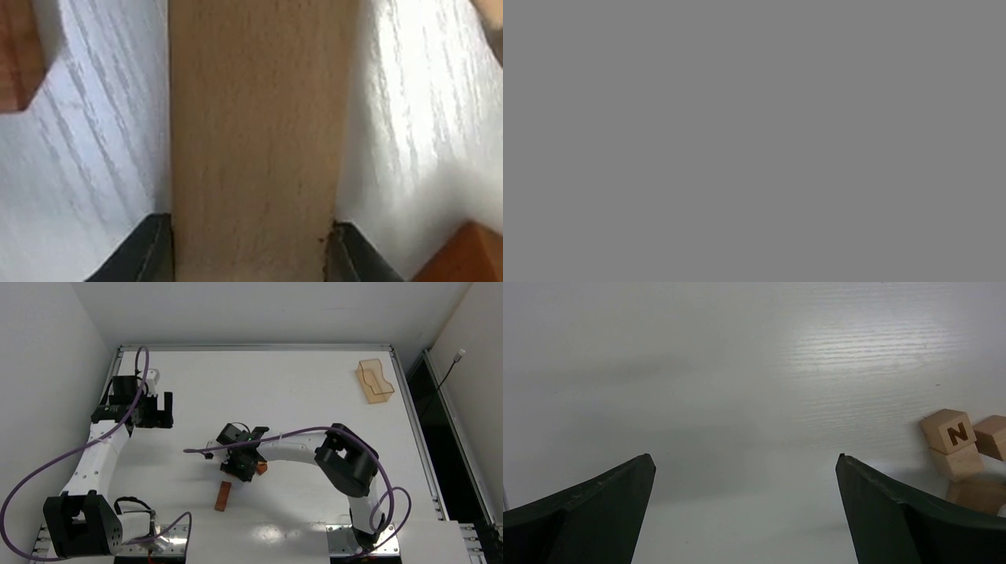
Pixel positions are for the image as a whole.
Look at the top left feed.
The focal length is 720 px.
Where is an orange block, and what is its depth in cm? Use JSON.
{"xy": [485, 281], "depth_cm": 13.7}
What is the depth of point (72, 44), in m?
0.130
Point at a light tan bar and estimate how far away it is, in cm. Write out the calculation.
Location: (263, 108)
Edge pixels: (171, 143), (344, 154)
Apparent size = √((344 − 171)² + (154 − 143)²) = 173 px
Actual size ≈ 2.9 cm
Depth = focal length × actual size / apparent size = 720 × 2.9 / 173 = 12.1 cm
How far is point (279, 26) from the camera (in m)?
0.109
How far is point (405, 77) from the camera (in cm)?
13.4
